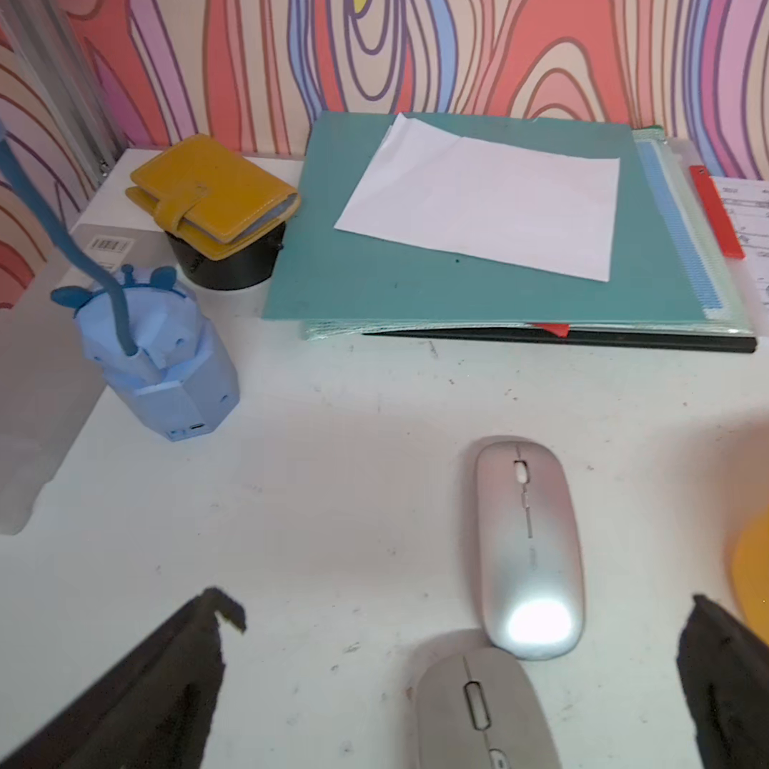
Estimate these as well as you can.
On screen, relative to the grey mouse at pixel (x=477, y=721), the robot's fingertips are higher.
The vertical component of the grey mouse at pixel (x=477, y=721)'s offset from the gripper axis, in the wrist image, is 0.138 m down.
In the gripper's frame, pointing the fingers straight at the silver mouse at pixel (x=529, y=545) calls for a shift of 0.043 m right and 0.113 m down.
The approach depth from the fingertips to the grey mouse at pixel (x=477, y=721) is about 0.056 m.
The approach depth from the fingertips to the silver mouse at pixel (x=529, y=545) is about 0.124 m.
